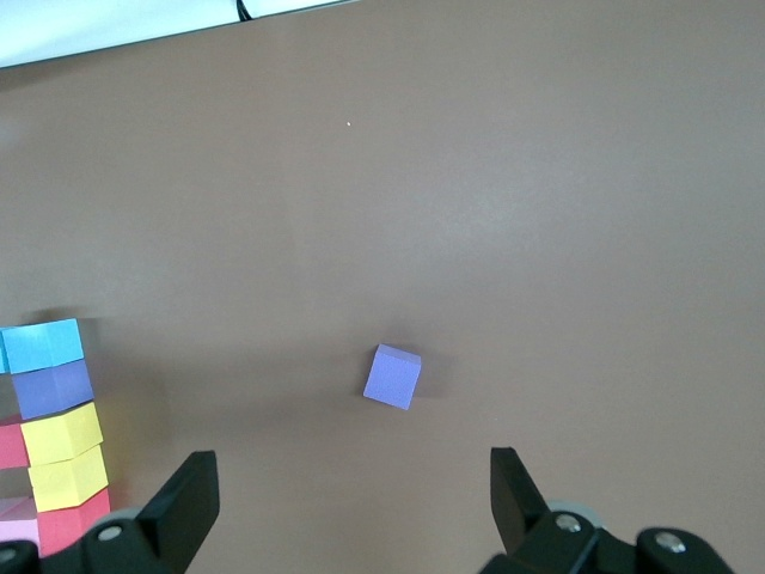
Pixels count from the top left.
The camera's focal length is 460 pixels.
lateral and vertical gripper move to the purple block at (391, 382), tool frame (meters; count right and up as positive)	0.022, -0.105
